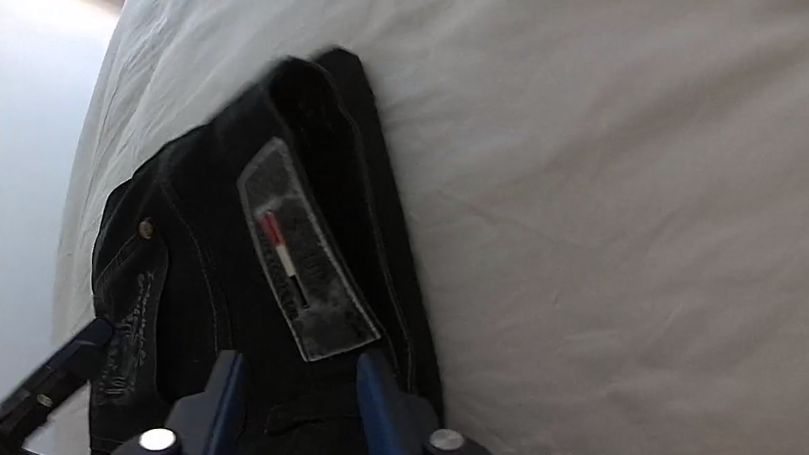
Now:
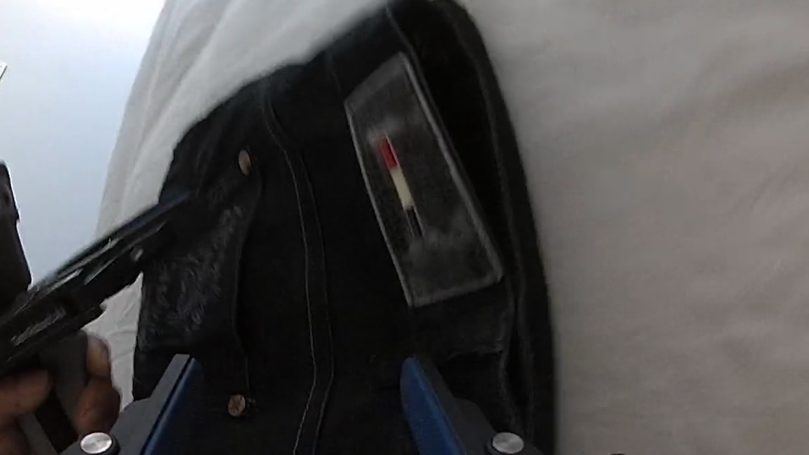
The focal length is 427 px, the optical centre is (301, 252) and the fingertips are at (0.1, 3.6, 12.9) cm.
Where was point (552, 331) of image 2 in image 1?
[441, 386]
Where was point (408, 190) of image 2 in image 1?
[291, 262]
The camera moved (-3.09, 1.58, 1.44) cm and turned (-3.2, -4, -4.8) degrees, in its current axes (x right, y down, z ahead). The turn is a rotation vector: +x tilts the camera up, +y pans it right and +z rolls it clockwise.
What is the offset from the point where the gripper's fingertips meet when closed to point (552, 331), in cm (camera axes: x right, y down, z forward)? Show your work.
Same point in image 1: (441, 386)
Lens distortion: too large to triangulate
Depth by eye ≈ 12.6 cm
Right of the camera ≈ 8.6 cm
Down from the camera ≈ 2.7 cm
Offset = (right, down, depth) − fingertips = (8.6, 2.7, 12.6) − (0.1, 3.6, 12.9) = (8.5, -0.9, -0.3) cm
Between the fingers? no
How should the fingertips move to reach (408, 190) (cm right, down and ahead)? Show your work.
Same point in image 1: (291, 262)
Lens distortion: small
With the camera's turn undone = (291, 262) rotated by (3.2, 4, 4.8) degrees = (321, 239)
Parallax in x = 321 − 408 = -87 px
Pixels from centre = 321 − 301 = 20 px
Depth = (focal length × move right − pixels from centre × move ahead) / parallax = (427 × (-3.09) − 20 × 1.44) / (-87) = (-1319.43 − 28.8) / (-87) = -1348.23 / (-87) = 15.5 cm
Right of the camera = (x − centre x) × depth / focal length = (408 − 301) × 15.5 / 427 = 3.9 cm
Down from the camera = (y − centre y) × depth / focal length = (190 − 252) × 15.5 / 427 = -2.3 cm
Offset = (right, down, depth) − fingertips = (3.9, -2.3, 15.5) − (0.1, 3.6, 12.9) = (3.8, -5.9, 2.6) cm
Between the fingers? no
